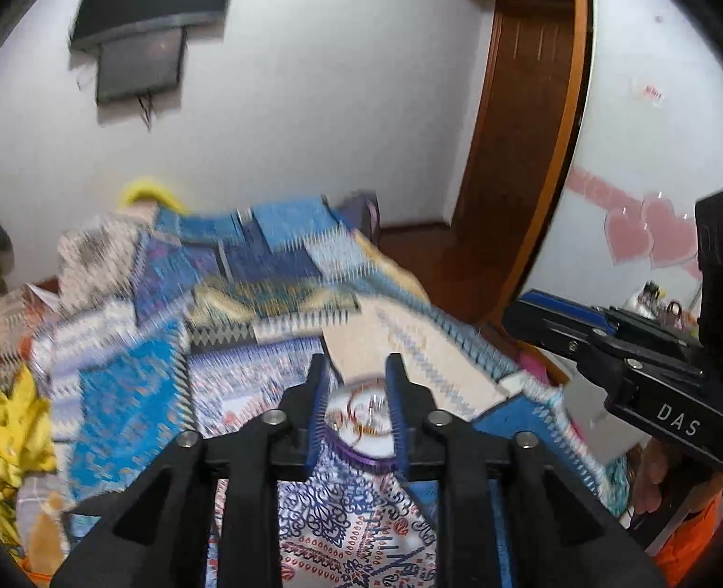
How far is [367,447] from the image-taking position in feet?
0.75

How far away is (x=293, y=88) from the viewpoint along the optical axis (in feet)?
3.61

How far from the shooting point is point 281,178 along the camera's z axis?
1367mm

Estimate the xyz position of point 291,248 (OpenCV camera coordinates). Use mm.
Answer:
(-170, -111, 683)

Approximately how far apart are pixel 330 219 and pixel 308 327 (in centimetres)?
47.1

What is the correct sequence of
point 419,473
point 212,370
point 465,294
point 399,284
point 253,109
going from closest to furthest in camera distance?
point 419,473
point 212,370
point 399,284
point 253,109
point 465,294

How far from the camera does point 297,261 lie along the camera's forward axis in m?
0.66

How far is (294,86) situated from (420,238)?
53.87 inches

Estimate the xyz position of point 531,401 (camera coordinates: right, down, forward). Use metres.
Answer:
(0.214, 0.136, 0.302)

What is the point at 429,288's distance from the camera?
161.2 centimetres

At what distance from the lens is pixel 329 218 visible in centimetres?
76.5

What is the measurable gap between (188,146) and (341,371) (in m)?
1.26

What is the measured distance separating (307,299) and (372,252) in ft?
1.16

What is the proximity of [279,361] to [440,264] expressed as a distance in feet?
5.43

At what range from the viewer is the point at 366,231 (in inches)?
59.10

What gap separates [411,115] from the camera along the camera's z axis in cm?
152.2

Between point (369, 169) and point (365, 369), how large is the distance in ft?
5.02

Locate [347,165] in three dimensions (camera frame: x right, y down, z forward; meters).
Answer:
(-0.080, -0.723, 1.526)

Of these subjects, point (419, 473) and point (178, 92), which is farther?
point (178, 92)

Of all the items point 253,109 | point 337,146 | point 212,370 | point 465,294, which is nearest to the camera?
point 212,370

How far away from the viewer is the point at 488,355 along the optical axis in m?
0.38

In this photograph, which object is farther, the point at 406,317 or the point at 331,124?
the point at 331,124

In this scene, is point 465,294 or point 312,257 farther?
point 465,294
